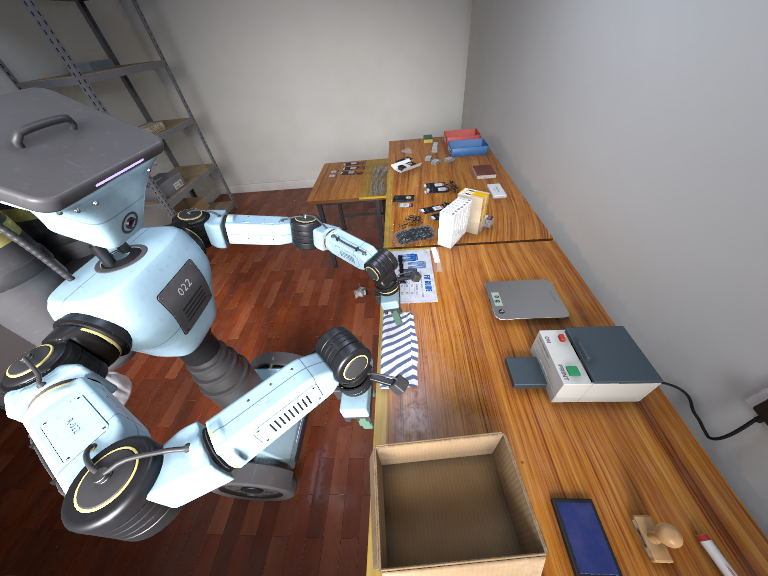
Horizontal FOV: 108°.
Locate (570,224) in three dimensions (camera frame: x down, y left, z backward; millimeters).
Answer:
(-252, -740, -1109)

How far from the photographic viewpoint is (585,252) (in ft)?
3.360

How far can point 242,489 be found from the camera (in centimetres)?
107.9

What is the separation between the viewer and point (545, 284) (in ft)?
3.083

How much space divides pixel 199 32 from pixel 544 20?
298.1 centimetres

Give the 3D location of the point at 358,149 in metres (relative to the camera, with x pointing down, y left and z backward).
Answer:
(-1.600, 0.295, -3.229)

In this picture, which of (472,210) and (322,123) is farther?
(322,123)

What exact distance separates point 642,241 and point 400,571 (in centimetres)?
95.5

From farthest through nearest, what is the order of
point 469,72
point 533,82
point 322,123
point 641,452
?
point 322,123, point 469,72, point 533,82, point 641,452

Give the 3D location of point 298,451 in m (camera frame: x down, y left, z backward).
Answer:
(0.703, 0.368, -1.202)

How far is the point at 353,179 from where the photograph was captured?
207.5 cm

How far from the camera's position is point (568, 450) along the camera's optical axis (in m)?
0.607

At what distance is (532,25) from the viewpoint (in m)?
1.349

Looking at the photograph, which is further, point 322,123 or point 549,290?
point 322,123

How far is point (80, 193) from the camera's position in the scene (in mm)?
418

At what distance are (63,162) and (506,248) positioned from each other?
1.205 m

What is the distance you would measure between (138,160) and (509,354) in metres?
0.945

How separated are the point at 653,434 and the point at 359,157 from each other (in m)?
3.375

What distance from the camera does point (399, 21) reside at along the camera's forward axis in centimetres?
247.4

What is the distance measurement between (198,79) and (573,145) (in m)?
3.488

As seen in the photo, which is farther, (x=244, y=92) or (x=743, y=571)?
(x=244, y=92)

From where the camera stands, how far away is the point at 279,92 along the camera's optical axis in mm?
2867

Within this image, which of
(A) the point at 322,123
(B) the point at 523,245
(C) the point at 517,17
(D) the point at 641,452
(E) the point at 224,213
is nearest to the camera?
(D) the point at 641,452
